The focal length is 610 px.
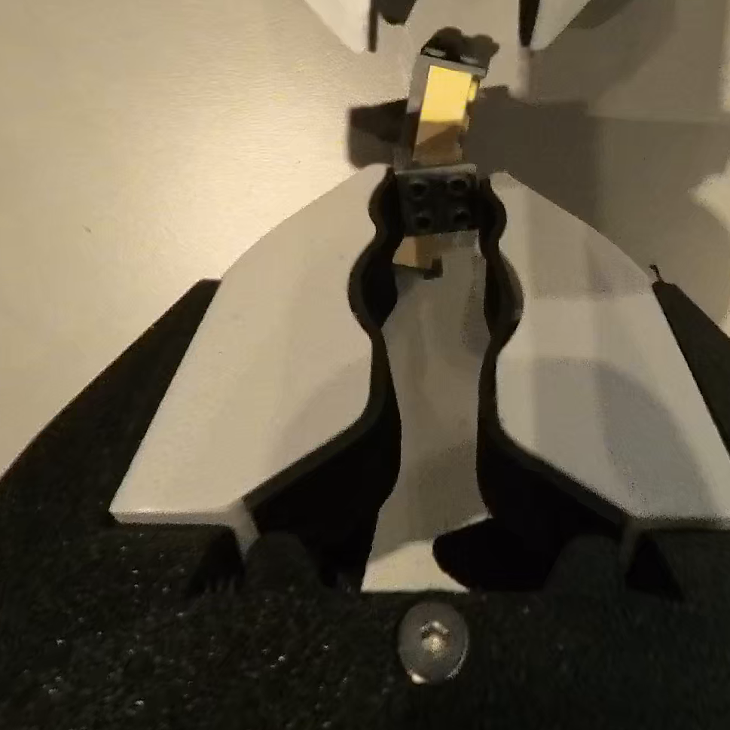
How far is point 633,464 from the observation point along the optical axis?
0.069 m

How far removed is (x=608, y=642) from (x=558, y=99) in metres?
0.128

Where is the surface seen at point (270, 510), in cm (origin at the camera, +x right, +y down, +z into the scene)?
(-0.9, 1.4, 7.1)

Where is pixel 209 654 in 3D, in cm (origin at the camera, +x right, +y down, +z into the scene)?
(-1.2, 2.2, 5.7)

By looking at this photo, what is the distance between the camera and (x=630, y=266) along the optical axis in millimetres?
92

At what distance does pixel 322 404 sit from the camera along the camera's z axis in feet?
0.258

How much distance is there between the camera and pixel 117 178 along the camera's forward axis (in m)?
0.164

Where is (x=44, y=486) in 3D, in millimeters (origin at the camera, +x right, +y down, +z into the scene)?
(-33, 11, 75)

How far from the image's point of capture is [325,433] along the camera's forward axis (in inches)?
2.97

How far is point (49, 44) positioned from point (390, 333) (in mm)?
116

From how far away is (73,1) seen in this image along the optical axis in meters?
0.142

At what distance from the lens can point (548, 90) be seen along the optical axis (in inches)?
5.49

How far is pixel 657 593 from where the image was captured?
65mm

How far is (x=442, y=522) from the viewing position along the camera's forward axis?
0.211m
